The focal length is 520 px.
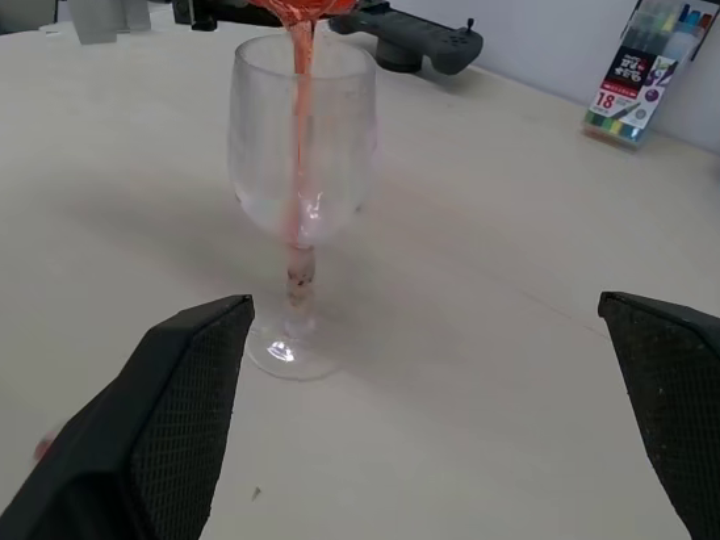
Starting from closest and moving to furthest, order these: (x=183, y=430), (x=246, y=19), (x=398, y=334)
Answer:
(x=183, y=430), (x=246, y=19), (x=398, y=334)

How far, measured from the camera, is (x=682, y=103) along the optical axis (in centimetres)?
58.6

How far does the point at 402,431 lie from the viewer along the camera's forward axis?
0.899ft

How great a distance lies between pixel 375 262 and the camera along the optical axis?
0.38 meters

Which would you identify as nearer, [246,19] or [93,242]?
[246,19]

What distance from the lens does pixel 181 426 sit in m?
0.07

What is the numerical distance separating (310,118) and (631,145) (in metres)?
0.51

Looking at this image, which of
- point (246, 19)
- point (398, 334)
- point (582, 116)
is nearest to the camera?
point (246, 19)

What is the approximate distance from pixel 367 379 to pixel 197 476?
0.743 ft

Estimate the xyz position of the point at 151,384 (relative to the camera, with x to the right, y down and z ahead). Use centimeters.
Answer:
(-2.7, 1.5, 6.7)

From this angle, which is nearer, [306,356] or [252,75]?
[252,75]

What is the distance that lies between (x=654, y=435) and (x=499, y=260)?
31.7 centimetres

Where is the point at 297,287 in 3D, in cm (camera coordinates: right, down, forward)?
(-3.4, 0.9, 28.2)

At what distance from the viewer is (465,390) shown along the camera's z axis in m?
0.30

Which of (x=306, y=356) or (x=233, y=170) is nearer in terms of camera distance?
(x=233, y=170)

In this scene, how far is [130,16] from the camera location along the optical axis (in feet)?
0.74

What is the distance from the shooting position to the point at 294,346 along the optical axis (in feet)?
1.02

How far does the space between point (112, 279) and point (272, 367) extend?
0.421 feet

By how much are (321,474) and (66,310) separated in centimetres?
18.7

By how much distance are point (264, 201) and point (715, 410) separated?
0.634 feet

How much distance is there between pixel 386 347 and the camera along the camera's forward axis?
317mm

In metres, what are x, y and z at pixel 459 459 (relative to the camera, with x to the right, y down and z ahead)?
(0.051, 0.097, 0.264)

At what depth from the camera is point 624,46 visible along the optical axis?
21.64 inches
